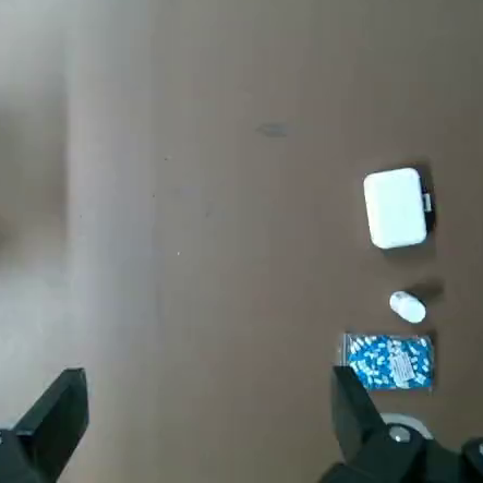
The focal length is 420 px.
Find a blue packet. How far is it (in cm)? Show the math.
Pixel: (385, 362)
Endpoints: (341, 361), (433, 361)
Apparent size = 433 - 341 = 92 px
Physical size: about 13.8 cm
Depth = focal length * physical size / apparent size = 420 * 13.8 / 92 = 63.0 cm
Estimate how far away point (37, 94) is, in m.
0.621
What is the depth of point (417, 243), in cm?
63.1
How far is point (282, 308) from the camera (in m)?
0.641
